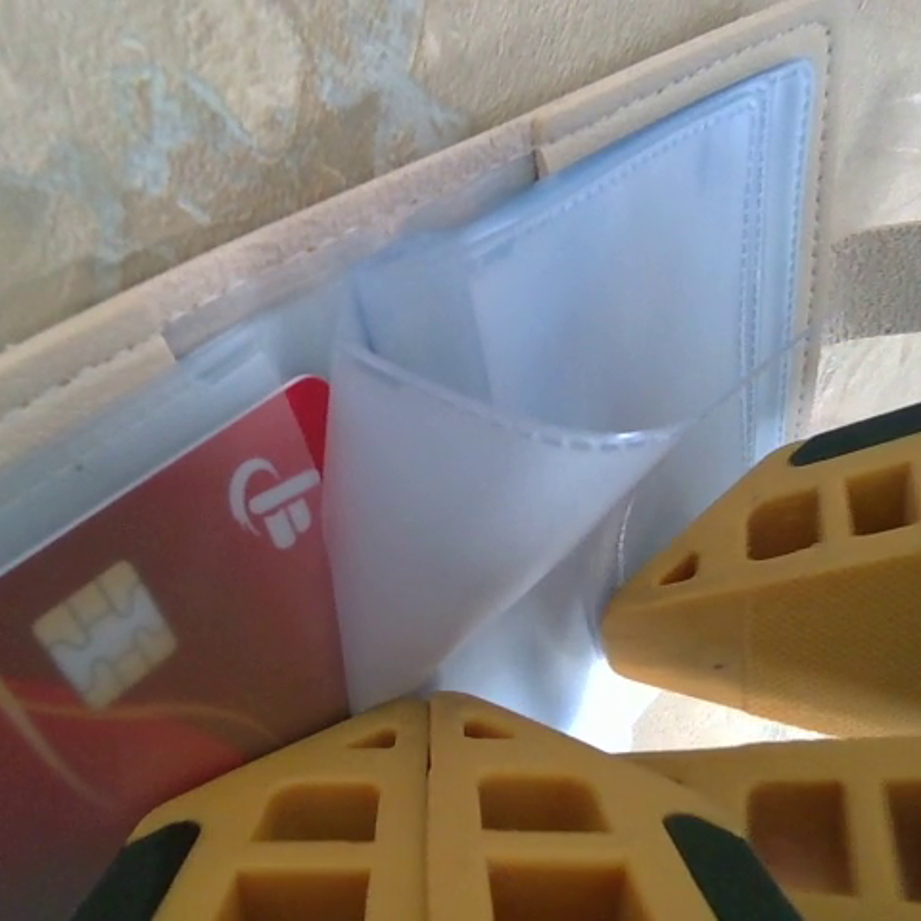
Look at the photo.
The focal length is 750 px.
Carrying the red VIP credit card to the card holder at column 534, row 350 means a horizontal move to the right in the frame.
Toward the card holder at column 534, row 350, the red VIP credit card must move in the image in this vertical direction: up.
